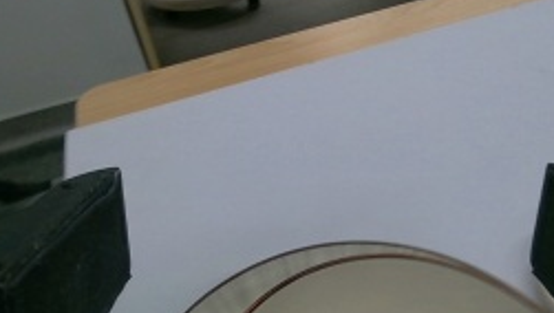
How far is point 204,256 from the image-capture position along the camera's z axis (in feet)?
0.869

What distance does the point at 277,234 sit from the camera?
27.0 centimetres

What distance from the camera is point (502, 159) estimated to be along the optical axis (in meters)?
0.292

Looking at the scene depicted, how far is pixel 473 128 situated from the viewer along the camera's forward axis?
0.318 meters

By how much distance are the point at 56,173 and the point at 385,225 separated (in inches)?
48.34

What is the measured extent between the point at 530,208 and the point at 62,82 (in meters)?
1.349

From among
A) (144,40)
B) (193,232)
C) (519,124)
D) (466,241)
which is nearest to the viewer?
(466,241)

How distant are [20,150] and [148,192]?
1273 mm

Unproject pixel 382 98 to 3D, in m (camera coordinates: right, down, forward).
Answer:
(0.078, -0.043, 0.355)

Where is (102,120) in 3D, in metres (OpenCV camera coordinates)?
(-0.150, -0.031, 0.413)

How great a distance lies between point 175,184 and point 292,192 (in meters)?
0.077

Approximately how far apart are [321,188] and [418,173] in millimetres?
61

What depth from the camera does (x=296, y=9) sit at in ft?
5.911

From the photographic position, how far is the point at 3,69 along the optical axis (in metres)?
1.282

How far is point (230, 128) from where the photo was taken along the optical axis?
34.9cm

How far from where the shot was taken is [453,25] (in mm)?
425

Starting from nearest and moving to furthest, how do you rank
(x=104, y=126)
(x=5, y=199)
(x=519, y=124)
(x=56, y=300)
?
(x=56, y=300) → (x=519, y=124) → (x=104, y=126) → (x=5, y=199)

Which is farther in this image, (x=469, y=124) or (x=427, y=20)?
(x=427, y=20)

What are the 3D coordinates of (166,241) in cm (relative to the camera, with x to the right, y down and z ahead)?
(-6.3, 4.9, 27.6)

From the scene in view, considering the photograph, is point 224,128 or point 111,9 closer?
point 224,128

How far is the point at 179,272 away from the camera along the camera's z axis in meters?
0.258

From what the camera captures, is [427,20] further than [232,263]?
Yes

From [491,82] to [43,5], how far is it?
3.945 ft
